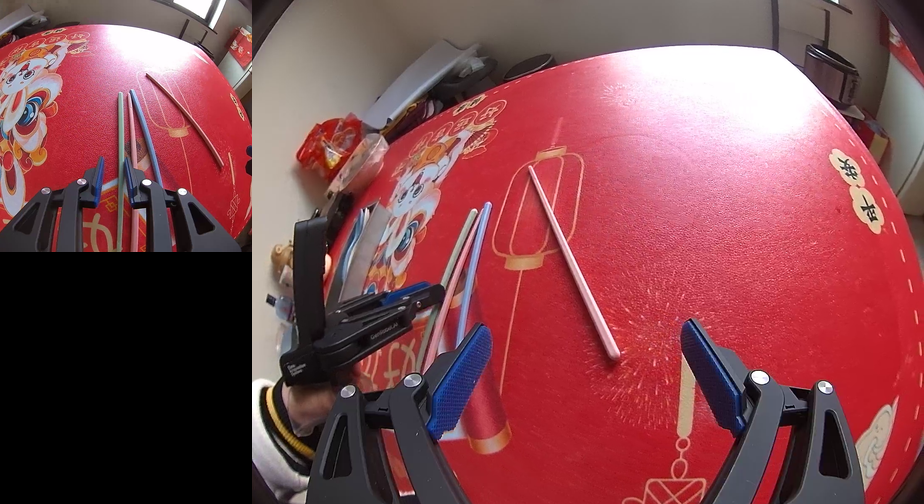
The blue chopstick seen at (x=143, y=126) lies at a distance from the red tablecloth seen at (x=85, y=97) of about 91 mm.
The blue chopstick seen at (x=143, y=126) is at a depth of 153 mm.
The distance from the pink chopstick seen at (x=132, y=135) to the point at (x=78, y=175) is 77 mm.
